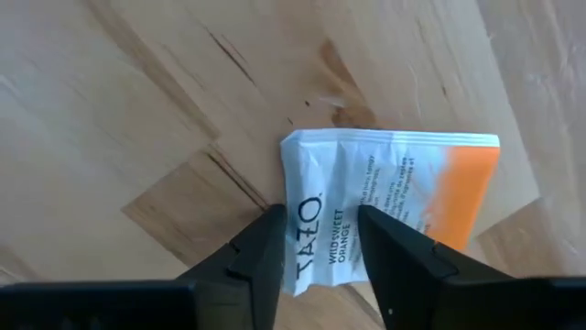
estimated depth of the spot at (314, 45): 3.0 inches
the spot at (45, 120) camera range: 2.8 inches
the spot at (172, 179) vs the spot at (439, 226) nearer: The spot at (172, 179)
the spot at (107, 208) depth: 3.2 inches
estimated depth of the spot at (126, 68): 2.7 inches
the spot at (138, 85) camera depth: 2.8 inches
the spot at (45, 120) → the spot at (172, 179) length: 1.3 inches
